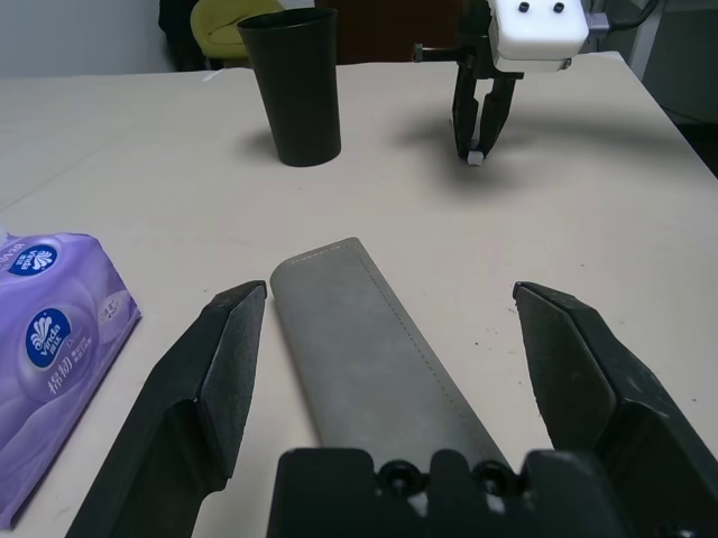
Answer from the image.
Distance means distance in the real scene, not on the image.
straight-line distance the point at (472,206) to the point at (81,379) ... 27 cm
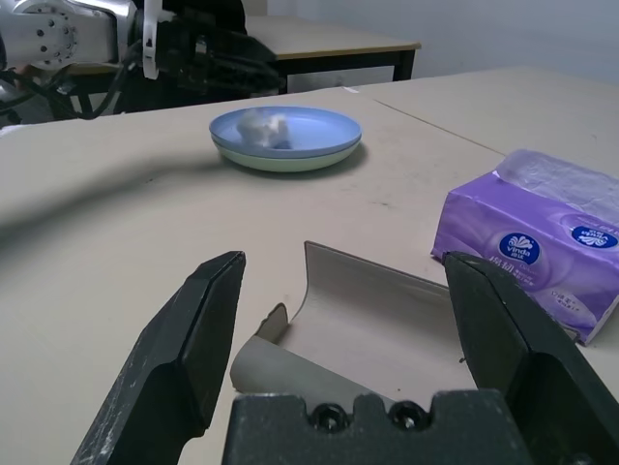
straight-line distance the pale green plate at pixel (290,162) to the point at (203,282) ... 33 cm
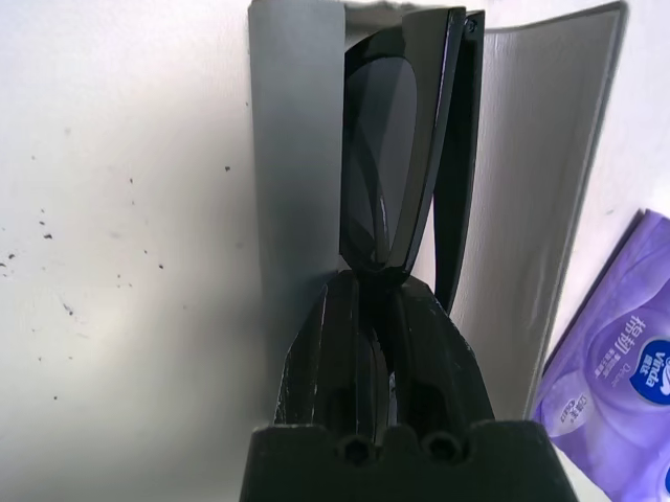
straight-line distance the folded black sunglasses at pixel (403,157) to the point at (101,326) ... 11 cm
